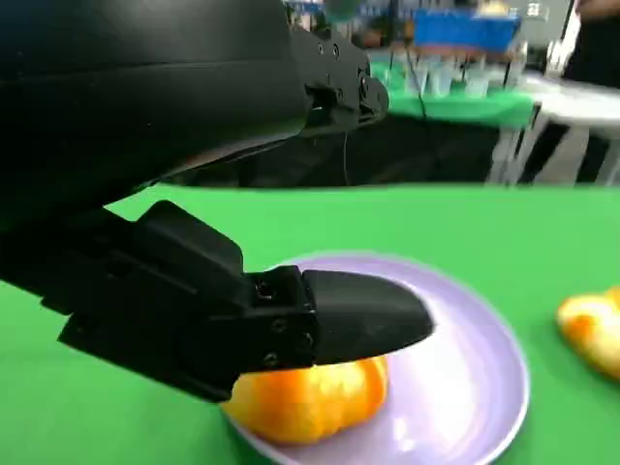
Which is the closer of the two, the surface at (462, 220) or the surface at (393, 161)? surface at (462, 220)
Tell me the distance from the camera to the surface at (403, 363). (in inches) Digits only. 10.1
How far apart, point to point, are the surface at (393, 161) and the surface at (235, 438) in inches? Digits only. 30.7
camera to the surface at (418, 38) distance pls
(in inches) Digits only. 36.9
Find the distance between the surface at (519, 401) and the camera. (in inches) Digits only. 8.0
whether the surface at (370, 238) is farther from the viewer than the surface at (235, 438) Yes
Work out how far the surface at (418, 38) is from the surface at (403, 363). (in inches) Digits only. 36.0
How far is it from the surface at (519, 401) over to the surface at (462, 220) in inches? Digits only. 11.6
